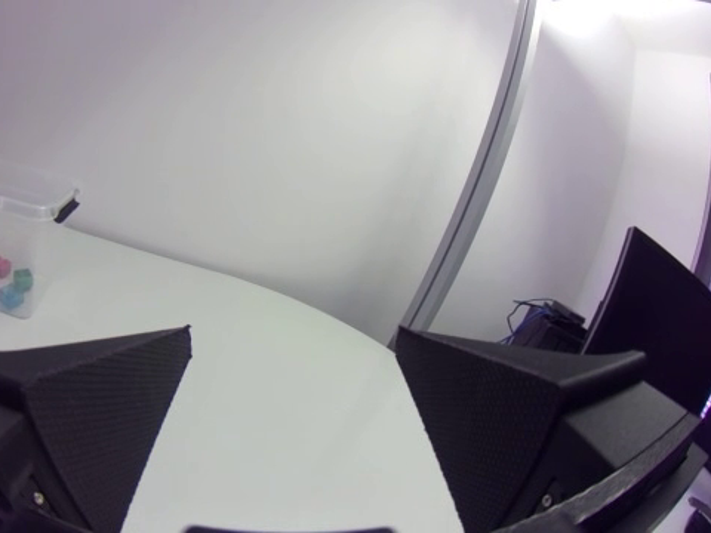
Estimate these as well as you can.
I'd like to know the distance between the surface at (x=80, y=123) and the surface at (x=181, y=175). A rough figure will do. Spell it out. Twenty-nine centimetres.
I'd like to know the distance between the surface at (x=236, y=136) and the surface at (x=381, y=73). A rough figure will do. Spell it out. Forty centimetres.
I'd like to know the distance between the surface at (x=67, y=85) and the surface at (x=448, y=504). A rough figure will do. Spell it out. One hundred seven centimetres.
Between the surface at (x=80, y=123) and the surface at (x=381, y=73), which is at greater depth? The surface at (x=381, y=73).
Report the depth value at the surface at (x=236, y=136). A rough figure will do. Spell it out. Sixty-nine centimetres.
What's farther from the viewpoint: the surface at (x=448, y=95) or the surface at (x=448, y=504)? The surface at (x=448, y=95).
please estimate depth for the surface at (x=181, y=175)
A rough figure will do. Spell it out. Sixty-seven centimetres.
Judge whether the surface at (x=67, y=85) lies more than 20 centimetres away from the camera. Yep.
